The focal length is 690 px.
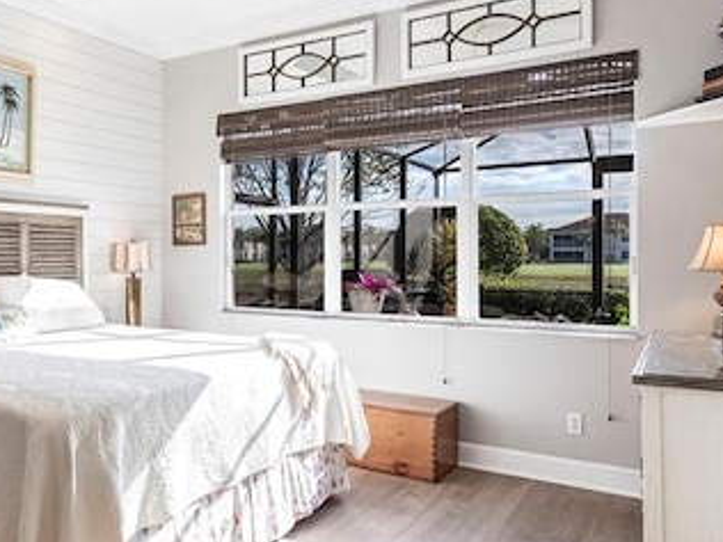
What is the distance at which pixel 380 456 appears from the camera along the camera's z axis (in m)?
4.17

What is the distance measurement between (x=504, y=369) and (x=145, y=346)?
2131 millimetres

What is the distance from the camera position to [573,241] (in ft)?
14.1

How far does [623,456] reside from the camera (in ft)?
13.2

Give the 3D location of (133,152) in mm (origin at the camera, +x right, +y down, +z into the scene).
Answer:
(-1787, -934, 5127)

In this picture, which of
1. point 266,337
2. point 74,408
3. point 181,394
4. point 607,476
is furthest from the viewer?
point 607,476

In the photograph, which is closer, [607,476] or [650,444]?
[650,444]

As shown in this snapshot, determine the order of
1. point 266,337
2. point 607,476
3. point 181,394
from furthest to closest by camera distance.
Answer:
point 607,476
point 266,337
point 181,394

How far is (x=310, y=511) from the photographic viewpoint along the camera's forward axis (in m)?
3.34

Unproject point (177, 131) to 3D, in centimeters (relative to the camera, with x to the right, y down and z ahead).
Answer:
(-150, -113, 536)

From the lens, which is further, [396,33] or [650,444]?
[396,33]

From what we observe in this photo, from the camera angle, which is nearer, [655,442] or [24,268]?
[655,442]

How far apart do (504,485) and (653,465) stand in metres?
1.81

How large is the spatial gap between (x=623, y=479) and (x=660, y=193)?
1516 mm

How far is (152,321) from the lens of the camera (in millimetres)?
5380

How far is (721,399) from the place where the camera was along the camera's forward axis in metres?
2.32

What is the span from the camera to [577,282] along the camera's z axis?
4.29m

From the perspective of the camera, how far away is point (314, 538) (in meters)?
3.18

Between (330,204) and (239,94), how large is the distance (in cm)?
112

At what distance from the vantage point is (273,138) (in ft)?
16.2

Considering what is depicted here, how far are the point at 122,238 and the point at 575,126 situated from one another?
3183mm

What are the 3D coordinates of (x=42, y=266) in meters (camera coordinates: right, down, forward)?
(-2.12, -0.03, 4.25)

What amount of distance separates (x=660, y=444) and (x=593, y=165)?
7.19ft
